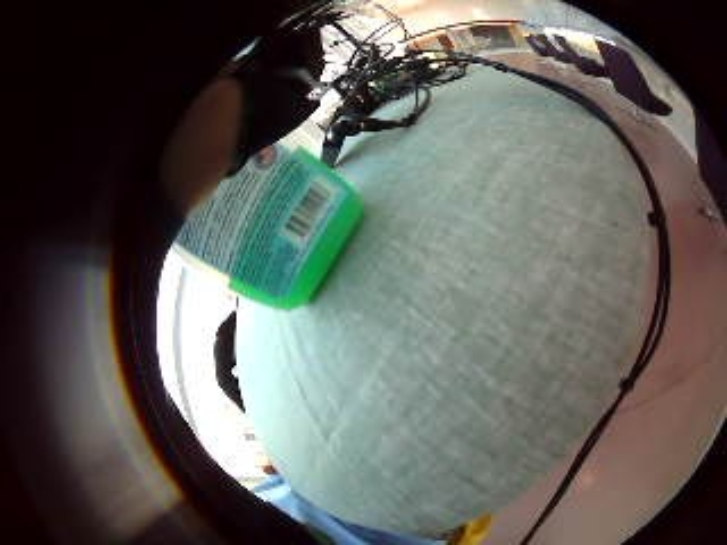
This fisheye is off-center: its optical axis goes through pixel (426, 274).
[request] How much distance separates the camera from the spot at (396, 205)?
[reply] About 8cm
[request] From this vantage point, how far off is the spot at (382, 239)?
[reply] About 8cm
[request] Seen from the camera, which is farther off, the spot at (391, 253) or the spot at (405, 164)?
[reply] The spot at (405, 164)
[request] How far is the spot at (414, 175) from me, looking through this camera?
[reply] About 8cm
[request] How far does the camera sit from the spot at (264, 232)?
[reply] About 6cm
[request] Quick sanity check: the spot at (391, 255) more than 5cm out from the camera?
[reply] Yes
[request] Report the point-to-point distance between the spot at (382, 239) and the spot at (414, 175).
[reply] About 4cm
